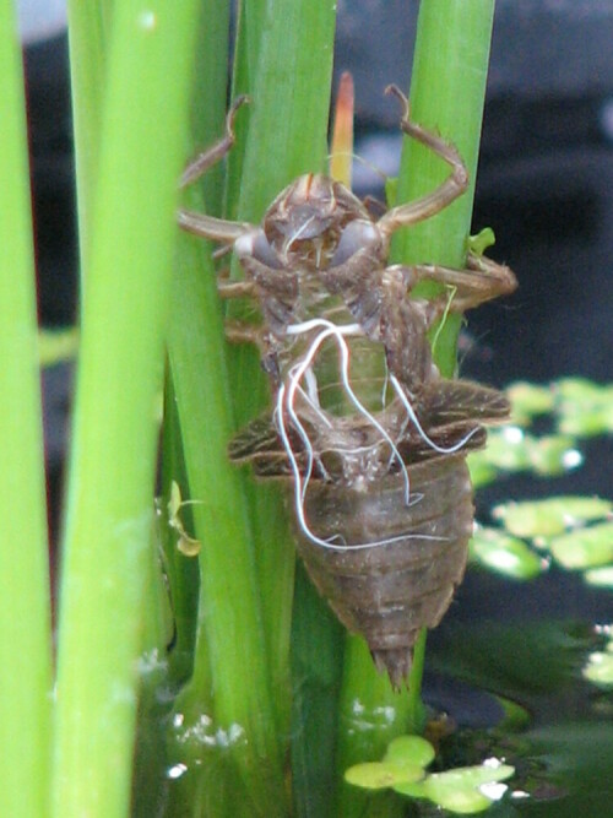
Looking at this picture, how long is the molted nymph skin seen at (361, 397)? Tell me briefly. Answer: It comes to about 29 mm.
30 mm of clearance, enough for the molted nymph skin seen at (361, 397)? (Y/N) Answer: Y
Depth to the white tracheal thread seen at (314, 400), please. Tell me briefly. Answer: That's 81 mm.
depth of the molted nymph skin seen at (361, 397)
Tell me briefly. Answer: The camera is 83 mm from the molted nymph skin seen at (361, 397).
